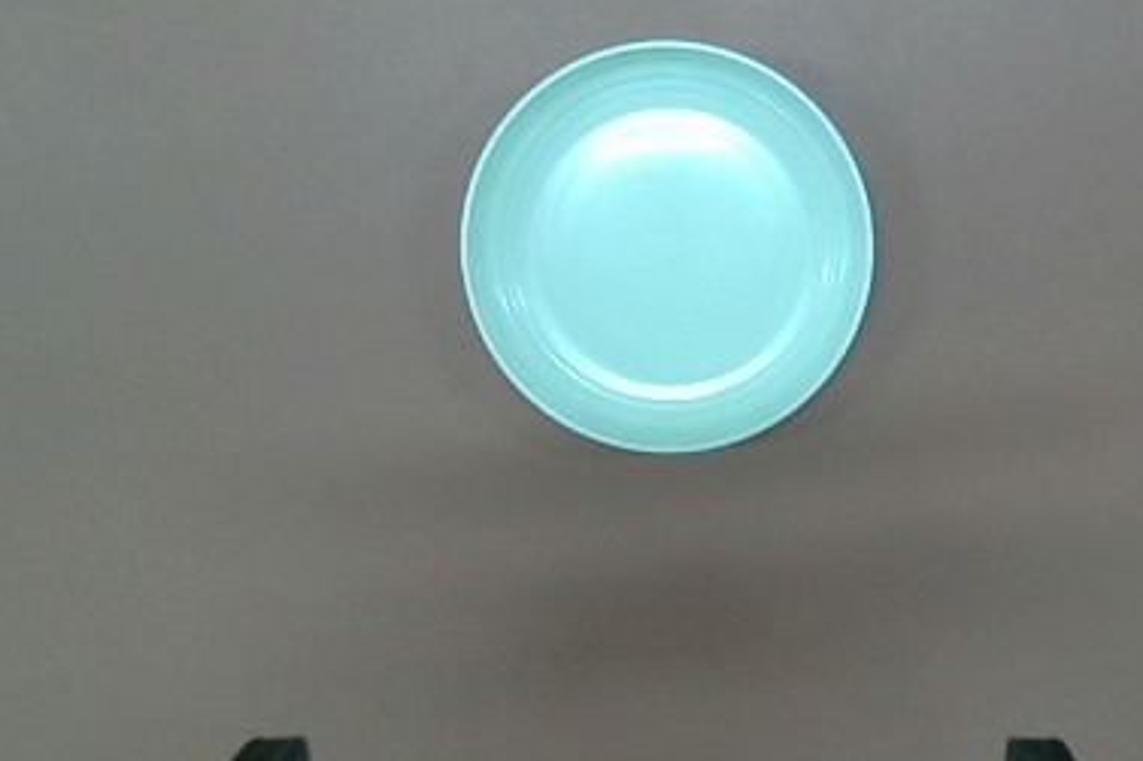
narrower than 500 mm, the green plate near column 665, row 247?
(a) Yes
(b) No
Answer: a
depth of the green plate near column 665, row 247
(a) 580 mm
(b) 945 mm
(c) 1538 mm
Answer: a
